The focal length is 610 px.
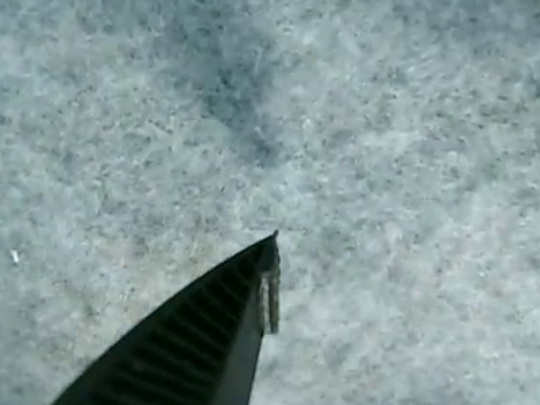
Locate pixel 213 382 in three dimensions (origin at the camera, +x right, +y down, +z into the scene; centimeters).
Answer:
(-0.9, 2.8, 9.7)

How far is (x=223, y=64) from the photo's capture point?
0.547ft

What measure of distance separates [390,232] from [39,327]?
0.371 ft

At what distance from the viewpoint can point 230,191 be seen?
0.579 feet

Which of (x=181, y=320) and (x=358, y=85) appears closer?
(x=181, y=320)

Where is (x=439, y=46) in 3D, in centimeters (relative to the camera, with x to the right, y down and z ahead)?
(4.5, -4.1, 15.7)

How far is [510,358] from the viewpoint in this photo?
0.582 feet

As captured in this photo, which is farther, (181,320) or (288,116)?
(288,116)

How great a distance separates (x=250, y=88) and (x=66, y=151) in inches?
2.24

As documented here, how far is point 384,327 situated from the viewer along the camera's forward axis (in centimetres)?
18.1

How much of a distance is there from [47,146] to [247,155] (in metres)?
0.06

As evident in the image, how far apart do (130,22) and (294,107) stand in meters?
0.05

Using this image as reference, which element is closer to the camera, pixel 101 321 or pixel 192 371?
pixel 192 371

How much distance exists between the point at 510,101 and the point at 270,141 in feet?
0.22

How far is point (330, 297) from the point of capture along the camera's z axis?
7.13 inches

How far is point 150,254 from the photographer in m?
0.19

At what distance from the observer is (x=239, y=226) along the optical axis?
179mm

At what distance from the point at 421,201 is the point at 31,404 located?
14.1 cm

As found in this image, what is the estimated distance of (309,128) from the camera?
6.62 inches

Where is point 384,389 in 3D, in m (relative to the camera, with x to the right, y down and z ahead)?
(0.035, 0.057, 0.186)

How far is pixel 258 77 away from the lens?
167 mm
